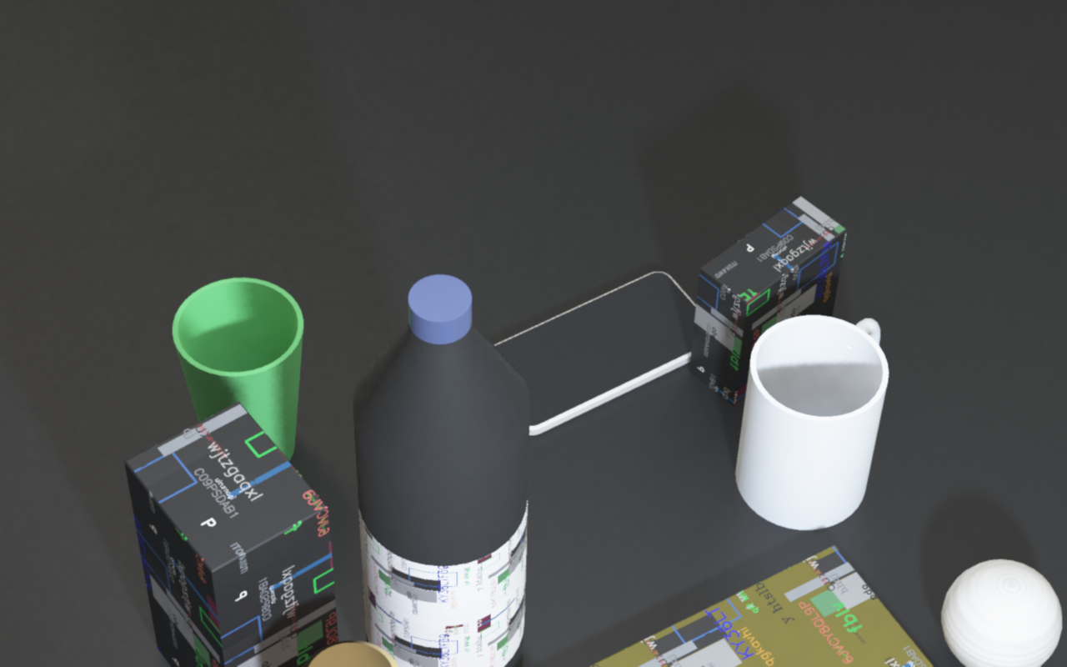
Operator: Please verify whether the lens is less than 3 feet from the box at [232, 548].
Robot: No
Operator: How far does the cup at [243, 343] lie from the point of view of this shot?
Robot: Approximately 4.8 feet
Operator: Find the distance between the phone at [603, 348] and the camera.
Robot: Approximately 5.0 feet
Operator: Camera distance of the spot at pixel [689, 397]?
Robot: Approximately 5.0 feet
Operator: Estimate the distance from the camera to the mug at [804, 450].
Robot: Approximately 4.6 feet
